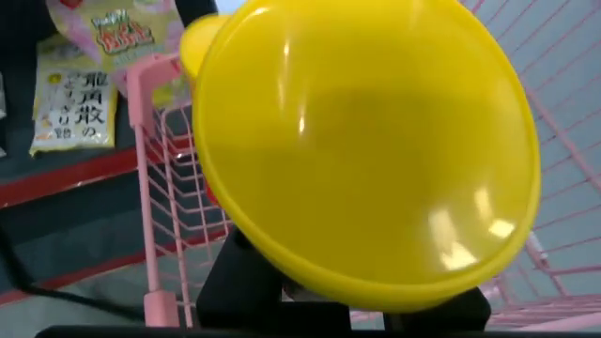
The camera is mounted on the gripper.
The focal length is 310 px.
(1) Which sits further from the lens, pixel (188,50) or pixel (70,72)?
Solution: pixel (70,72)
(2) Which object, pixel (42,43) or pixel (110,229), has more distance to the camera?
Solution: Probably pixel (110,229).
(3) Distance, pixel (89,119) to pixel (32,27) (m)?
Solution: It's about 0.251 m.
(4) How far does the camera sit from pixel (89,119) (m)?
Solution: I'd estimate 0.518 m.
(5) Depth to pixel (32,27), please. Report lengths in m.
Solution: It's about 0.584 m away.
